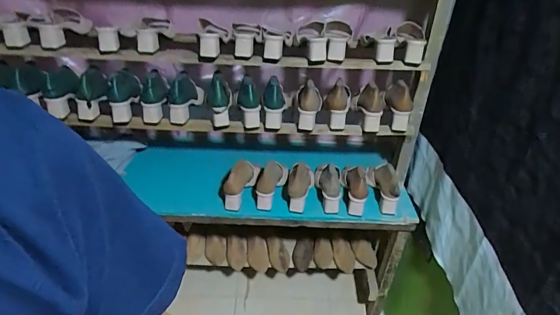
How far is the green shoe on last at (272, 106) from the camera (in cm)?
115.8
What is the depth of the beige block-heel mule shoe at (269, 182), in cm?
126.5
